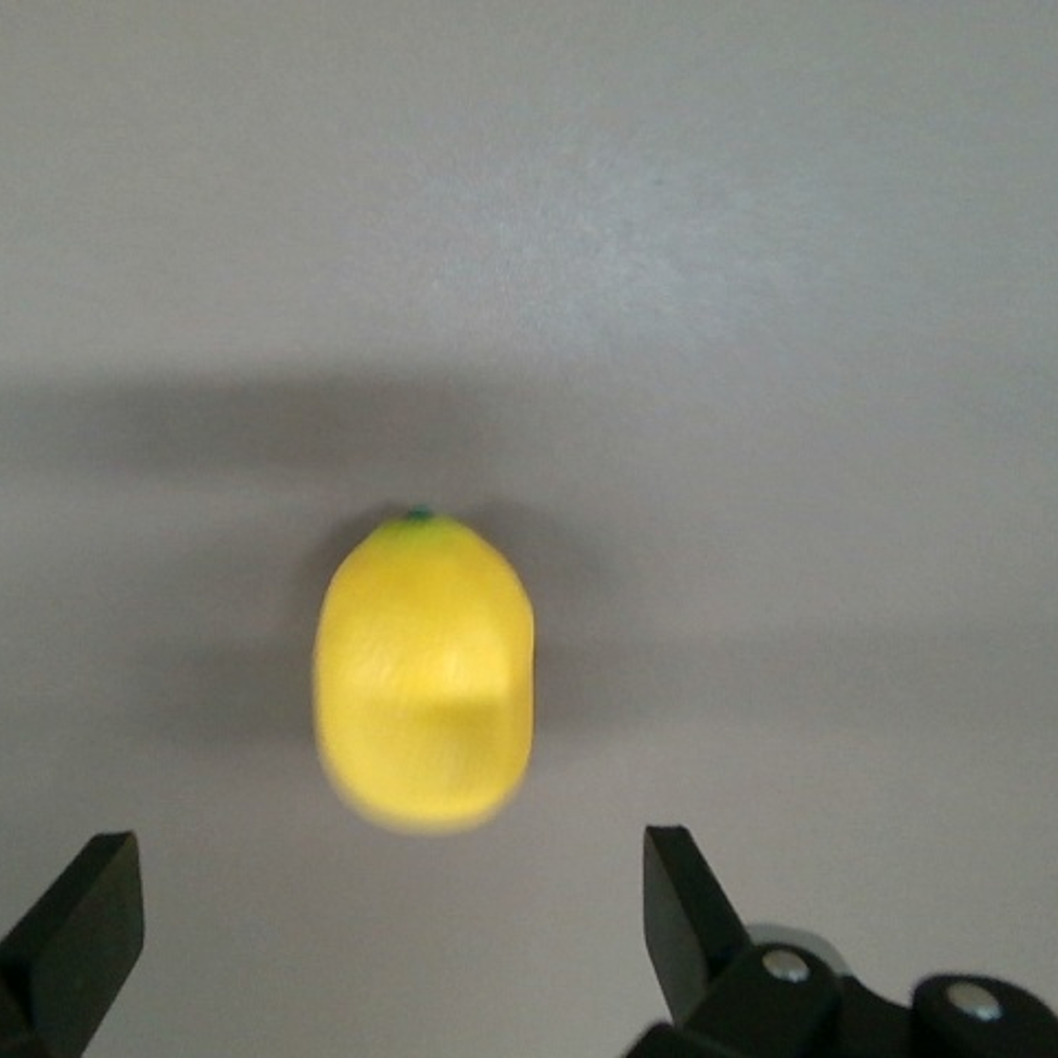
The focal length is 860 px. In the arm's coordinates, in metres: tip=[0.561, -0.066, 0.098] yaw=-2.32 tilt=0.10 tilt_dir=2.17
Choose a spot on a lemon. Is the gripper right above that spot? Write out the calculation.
Lemon: pixel (426, 633)
Going straight down, the gripper lands at: (408, 727)
Error right in the image: about 0.005 m
Error up in the image: about 0.024 m
Image right, in the arm's axes = (cos(yaw), sin(yaw)) = (cos(-2.32), sin(-2.32)) = (-0.681, -0.732)
Image up, in the arm's axes = (-sin(yaw), cos(yaw)) = (0.732, -0.681)
Move = error right * image right + error up * image up = 0.005 * (-0.681, -0.732) + 0.024 * (0.732, -0.681) = (0.014, -0.020) m
New position = tip + move = (0.561, -0.066) + (0.014, -0.020) = (0.575, -0.086) m
Length of the move = sqrt(0.014^2 + (-0.020)^2) = 0.024 m
Lined up (within 0.02 m)? 0.024 >= 0.02, so no
